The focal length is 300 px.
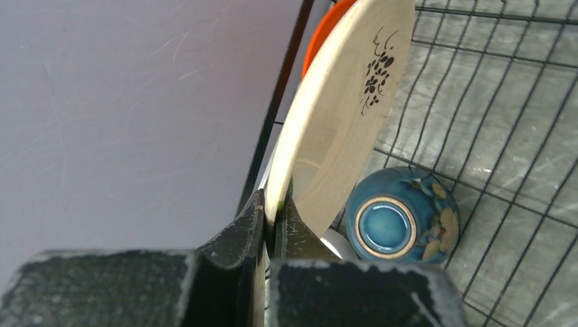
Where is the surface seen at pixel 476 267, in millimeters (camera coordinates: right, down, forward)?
(206, 114, 325)

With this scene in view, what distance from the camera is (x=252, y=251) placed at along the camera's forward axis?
0.256 ft

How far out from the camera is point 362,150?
0.197 metres

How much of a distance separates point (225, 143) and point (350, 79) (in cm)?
32.9

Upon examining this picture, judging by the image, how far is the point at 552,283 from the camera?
0.289 m

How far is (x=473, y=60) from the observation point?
12.98 inches

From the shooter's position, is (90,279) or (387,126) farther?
(387,126)

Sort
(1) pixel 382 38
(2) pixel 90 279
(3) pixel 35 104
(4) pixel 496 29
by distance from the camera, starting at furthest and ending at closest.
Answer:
(4) pixel 496 29, (3) pixel 35 104, (1) pixel 382 38, (2) pixel 90 279

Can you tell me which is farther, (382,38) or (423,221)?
(423,221)

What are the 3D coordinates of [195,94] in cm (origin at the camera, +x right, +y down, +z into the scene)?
(-11.7, -8.6, 37.2)

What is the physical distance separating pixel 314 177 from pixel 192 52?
0.261 meters

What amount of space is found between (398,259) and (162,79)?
1.024ft

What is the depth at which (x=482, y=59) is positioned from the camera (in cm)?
32.5

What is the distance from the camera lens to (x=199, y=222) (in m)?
0.491

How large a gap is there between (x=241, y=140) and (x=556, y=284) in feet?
1.344

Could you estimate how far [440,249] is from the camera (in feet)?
0.940

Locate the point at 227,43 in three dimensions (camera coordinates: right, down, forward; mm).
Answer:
(-76, -149, 372)

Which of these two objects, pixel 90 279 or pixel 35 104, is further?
pixel 35 104

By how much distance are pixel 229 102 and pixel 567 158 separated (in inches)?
15.04

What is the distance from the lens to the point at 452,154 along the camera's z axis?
1.118 ft

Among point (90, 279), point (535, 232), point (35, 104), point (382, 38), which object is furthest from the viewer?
point (535, 232)

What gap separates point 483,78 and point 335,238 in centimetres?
25.1

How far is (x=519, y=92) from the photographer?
12.02 inches
